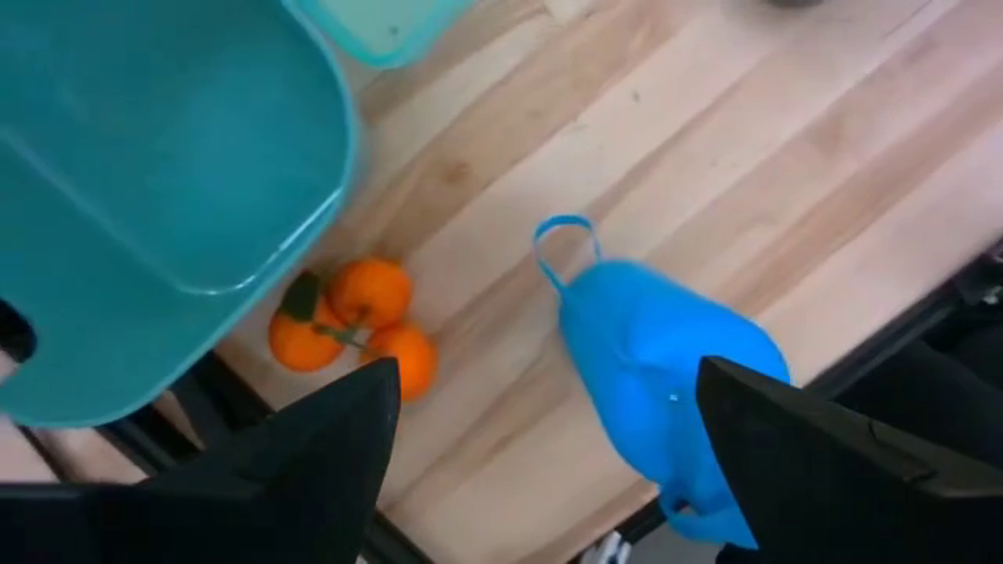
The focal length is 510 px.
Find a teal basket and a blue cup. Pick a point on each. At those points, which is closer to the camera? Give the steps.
Teal basket: pixel (141, 173), depth ≈ 28.0 cm
Blue cup: pixel (666, 376), depth ≈ 17.3 cm
Compare the depths: 17.3 < 28.0
Answer: blue cup
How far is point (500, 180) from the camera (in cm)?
29.5
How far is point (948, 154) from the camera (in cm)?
30.5
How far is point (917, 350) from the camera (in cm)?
33.0
